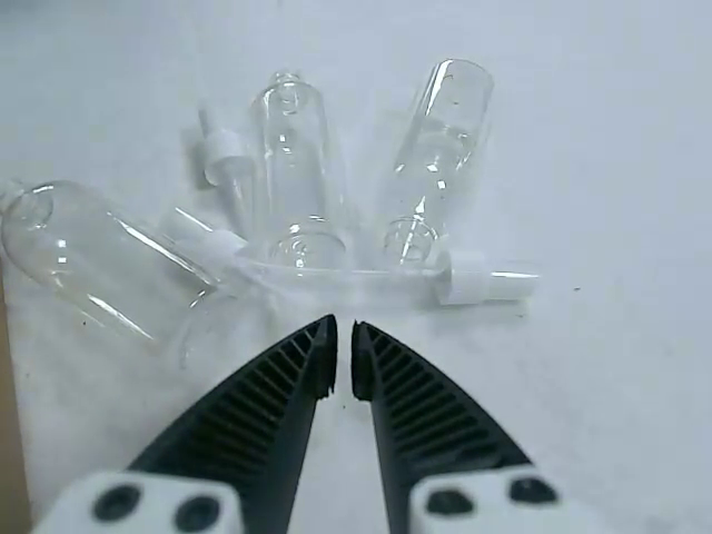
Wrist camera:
From where this photo was taken, how far away is the spot at (691, 322)?
Answer: 22.4 cm
Less than 10 cm between the lens and the spot at (392, 306)? (Y/N)
Answer: N
What's the camera's distance to the spot at (443, 436)?
Answer: 9.2 cm
How far back from the lens is the spot at (654, 191)?
Answer: 26.8 cm
Camera-to-spot at (401, 245) range?
Answer: 23.3 cm
How much farther than the spot at (543, 508) is the spot at (61, 111) from the camera?
Answer: 19.1 cm
How far is the spot at (392, 306) located from the spot at (543, 508)?
Answer: 14.6 cm
